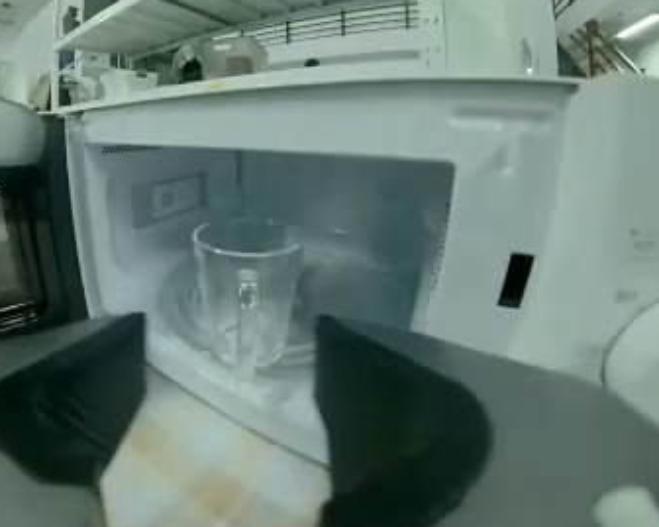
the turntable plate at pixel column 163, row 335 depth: 25 centimetres
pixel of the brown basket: not in frame
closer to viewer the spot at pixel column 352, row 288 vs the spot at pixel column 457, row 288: the spot at pixel column 457, row 288
